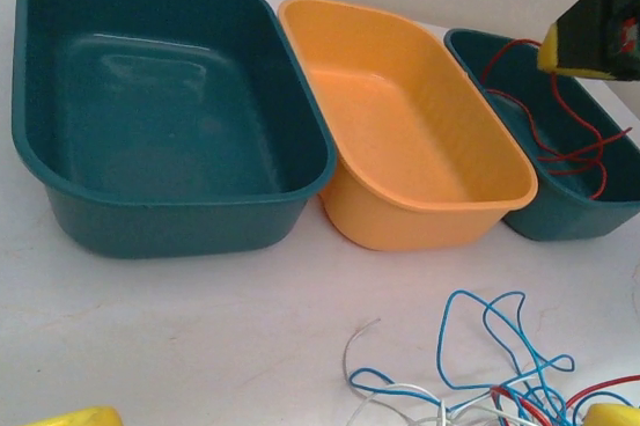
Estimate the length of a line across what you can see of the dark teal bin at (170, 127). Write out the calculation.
Actual size ≈ 16.2 cm
Edge pixels: (13, 120), (322, 120)
Size in pixels = 322 - 13 = 309 px
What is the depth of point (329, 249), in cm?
31.6
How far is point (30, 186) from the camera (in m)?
0.266
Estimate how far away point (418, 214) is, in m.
0.285
